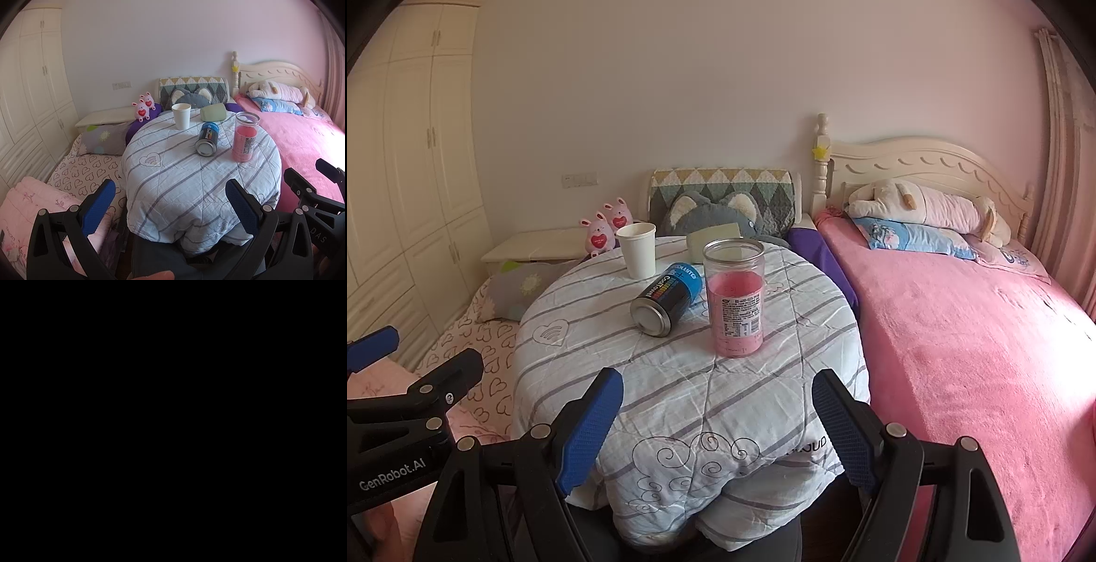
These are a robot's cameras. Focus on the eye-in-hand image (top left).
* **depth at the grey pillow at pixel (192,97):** 110.9 cm
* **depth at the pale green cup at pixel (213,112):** 53.4 cm
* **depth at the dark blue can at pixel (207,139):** 35.9 cm
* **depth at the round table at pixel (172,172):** 34.6 cm
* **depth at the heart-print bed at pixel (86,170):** 97.7 cm
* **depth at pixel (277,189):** 25.4 cm
